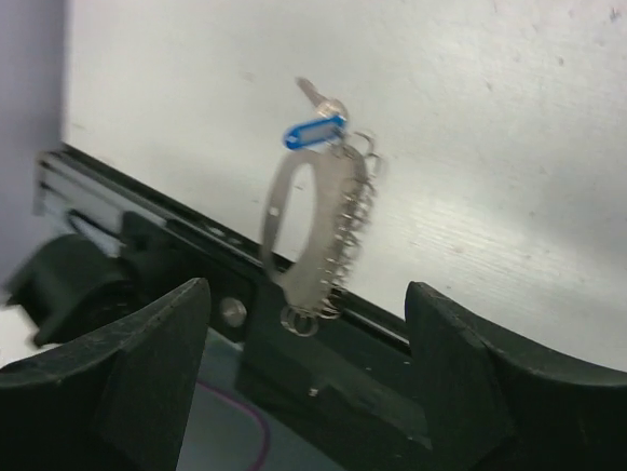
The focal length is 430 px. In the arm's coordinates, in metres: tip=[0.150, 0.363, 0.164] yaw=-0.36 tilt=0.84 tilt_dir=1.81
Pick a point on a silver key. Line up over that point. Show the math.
Silver key: at (308, 92)
Where the gripper would land: (443, 218)
Offset right in the picture ≈ -0.113 m
Offset up in the picture ≈ 0.090 m
Picture right, in the arm's axes = (cos(yaw), sin(yaw)) = (cos(-0.36), sin(-0.36)) = (0.936, -0.352)
Picture up, in the arm's axes = (-sin(yaw), cos(yaw)) = (0.352, 0.936)
Move = offset right × picture right + offset up × picture up = -0.113 × (0.936, -0.352) + 0.090 × (0.352, 0.936) = (-0.074, 0.124) m
New position = tip + move = (0.150, 0.363) + (-0.074, 0.124) = (0.076, 0.487) m
Distance to move = √((-0.074)² + 0.124²) = 0.144 m
Lined up already (within 0.02 m)? 0.144 ≥ 0.02, so no
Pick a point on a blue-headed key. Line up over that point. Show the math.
Blue-headed key: at (314, 133)
Where the gripper would land: (443, 218)
Offset right in the picture ≈ -0.101 m
Offset up in the picture ≈ 0.058 m
Picture right, in the arm's axes = (cos(yaw), sin(yaw)) = (cos(-0.36), sin(-0.36)) = (0.936, -0.352)
Picture up, in the arm's axes = (-sin(yaw), cos(yaw)) = (0.352, 0.936)
Move = offset right × picture right + offset up × picture up = -0.101 × (0.936, -0.352) + 0.058 × (0.352, 0.936) = (-0.074, 0.090) m
New position = tip + move = (0.150, 0.363) + (-0.074, 0.090) = (0.076, 0.453) m
Distance to move = √((-0.074)² + 0.090²) = 0.117 m
Lined up already (within 0.02 m)? 0.117 ≥ 0.02, so no
